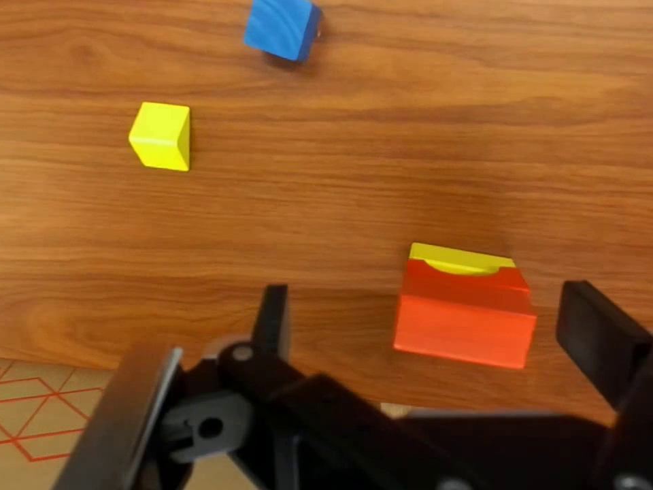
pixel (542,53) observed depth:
10.6 inches
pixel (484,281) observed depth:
10.3 inches
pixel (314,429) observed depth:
3.3 inches
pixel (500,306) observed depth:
9.1 inches
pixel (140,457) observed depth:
3.3 inches
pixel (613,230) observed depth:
11.5 inches
